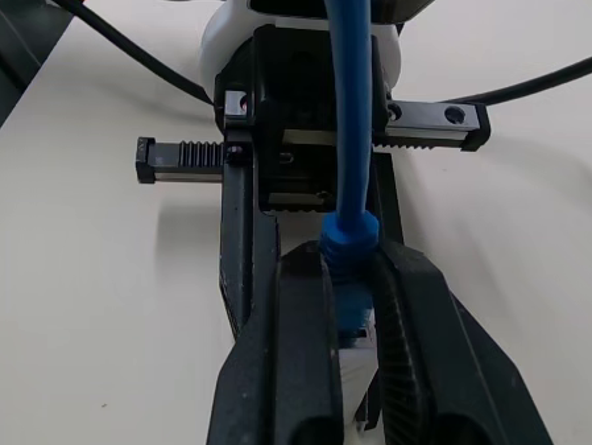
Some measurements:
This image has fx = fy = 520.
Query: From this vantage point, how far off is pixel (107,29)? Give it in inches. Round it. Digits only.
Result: 9
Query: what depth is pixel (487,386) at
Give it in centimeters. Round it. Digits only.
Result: 6
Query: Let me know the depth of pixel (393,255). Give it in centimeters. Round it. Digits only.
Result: 8
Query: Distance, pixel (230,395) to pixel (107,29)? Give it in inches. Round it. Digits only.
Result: 9
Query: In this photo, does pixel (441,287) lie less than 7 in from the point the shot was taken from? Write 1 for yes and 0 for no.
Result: 1
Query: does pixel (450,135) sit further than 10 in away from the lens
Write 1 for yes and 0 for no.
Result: 0
